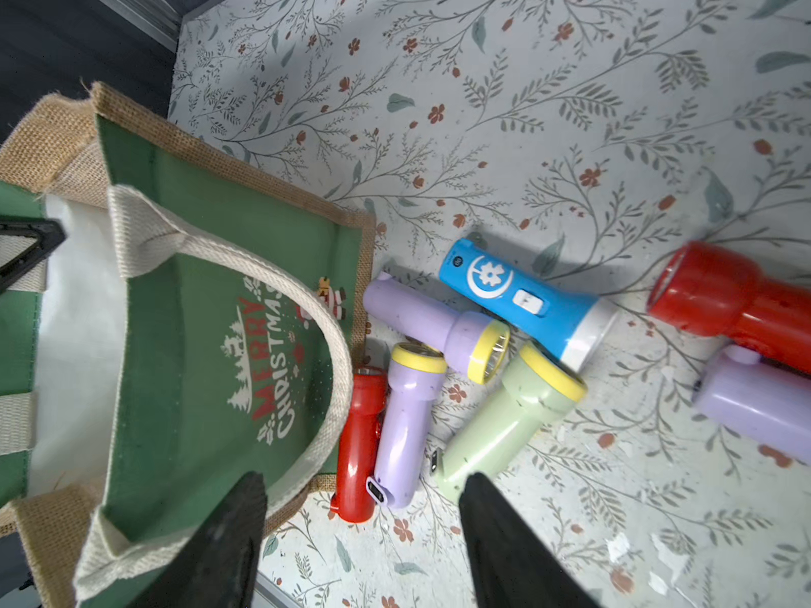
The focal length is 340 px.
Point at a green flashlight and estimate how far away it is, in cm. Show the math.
Position in the image: (507, 421)
Edges: (447, 499), (558, 365)
Span in the image = √((558 - 447)² + (499 - 365)²) = 174 px
Physical span ≈ 11.8 cm
Distance = focal length × physical span / span in the image = 340 × 11.8 / 174 = 23.1 cm
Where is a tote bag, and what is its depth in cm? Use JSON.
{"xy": [211, 342], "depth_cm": 18.3}
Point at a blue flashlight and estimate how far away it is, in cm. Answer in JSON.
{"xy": [522, 300], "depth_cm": 22.7}
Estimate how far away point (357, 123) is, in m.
0.362
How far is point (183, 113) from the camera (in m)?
0.560
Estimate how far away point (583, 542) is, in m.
0.228
